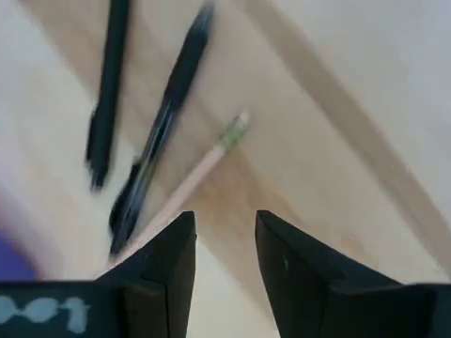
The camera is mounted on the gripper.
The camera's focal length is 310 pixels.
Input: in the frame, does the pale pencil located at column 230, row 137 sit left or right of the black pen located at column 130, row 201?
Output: right
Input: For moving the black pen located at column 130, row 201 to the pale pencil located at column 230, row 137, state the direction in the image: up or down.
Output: up
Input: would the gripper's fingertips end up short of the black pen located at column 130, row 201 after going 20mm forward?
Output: yes
